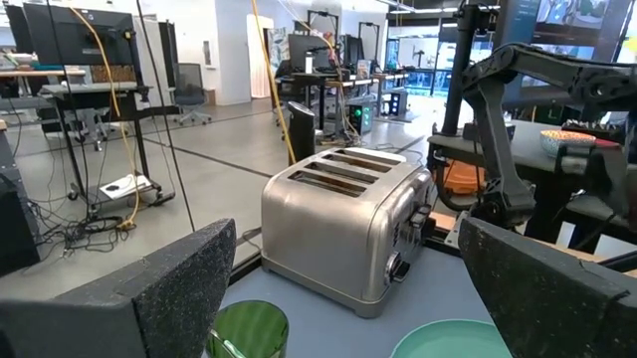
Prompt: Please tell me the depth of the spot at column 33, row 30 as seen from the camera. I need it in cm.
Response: 201.9cm.

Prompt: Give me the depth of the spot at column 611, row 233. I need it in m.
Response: 0.849m.

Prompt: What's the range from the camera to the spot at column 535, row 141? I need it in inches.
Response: 37.8in.

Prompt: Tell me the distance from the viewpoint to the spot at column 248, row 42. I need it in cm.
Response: 564.5cm.

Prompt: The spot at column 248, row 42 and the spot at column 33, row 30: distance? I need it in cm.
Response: 396.0cm.

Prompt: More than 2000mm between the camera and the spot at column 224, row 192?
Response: Yes.

